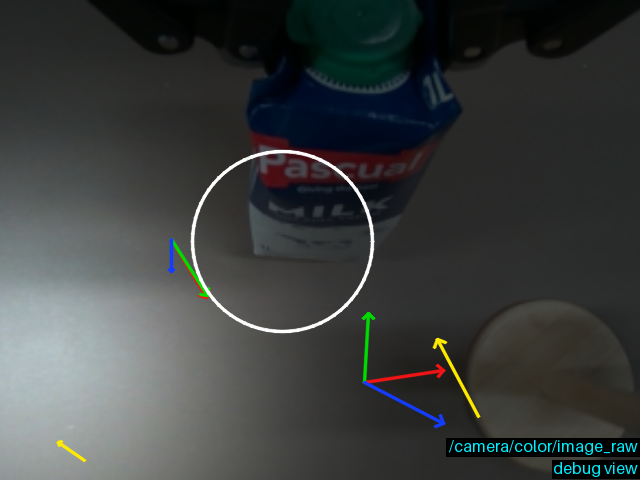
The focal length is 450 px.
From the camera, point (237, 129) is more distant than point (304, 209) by eight inches.
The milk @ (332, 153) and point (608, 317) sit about thirteen inches from each other.
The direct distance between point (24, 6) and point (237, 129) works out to eight inches.
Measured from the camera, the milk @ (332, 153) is five inches away.
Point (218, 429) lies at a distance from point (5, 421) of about six inches.
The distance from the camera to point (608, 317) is fourteen inches.
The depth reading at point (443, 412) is thirteen inches.
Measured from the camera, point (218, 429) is thirteen inches away.
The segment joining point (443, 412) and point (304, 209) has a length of nine inches.
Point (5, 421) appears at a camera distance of thirteen inches.
